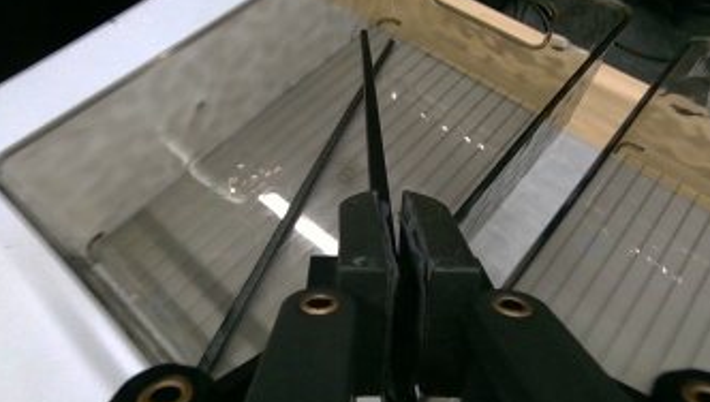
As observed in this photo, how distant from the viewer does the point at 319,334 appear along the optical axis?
2.48 inches

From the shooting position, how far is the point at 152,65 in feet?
0.697

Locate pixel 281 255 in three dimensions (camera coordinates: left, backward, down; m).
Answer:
(0.039, -0.242, 0.029)

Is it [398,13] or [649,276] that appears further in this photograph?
[398,13]

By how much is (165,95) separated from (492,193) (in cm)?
16.3

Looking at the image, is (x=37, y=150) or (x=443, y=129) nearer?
(x=37, y=150)

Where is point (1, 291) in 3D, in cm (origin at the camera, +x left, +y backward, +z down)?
(18.2, -23.1, 4.7)

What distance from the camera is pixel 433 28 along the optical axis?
1.027 feet

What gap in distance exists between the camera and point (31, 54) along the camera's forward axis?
0.328 meters

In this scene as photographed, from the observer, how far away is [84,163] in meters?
0.213

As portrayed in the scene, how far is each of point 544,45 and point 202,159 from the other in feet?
0.697

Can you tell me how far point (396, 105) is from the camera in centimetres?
29.4

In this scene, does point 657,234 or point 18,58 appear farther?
point 18,58

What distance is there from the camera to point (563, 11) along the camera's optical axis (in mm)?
252

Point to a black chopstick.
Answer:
(375, 112)

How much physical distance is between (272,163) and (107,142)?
8.8cm

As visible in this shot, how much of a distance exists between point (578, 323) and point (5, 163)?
25.9cm

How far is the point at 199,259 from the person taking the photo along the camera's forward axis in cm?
24.1
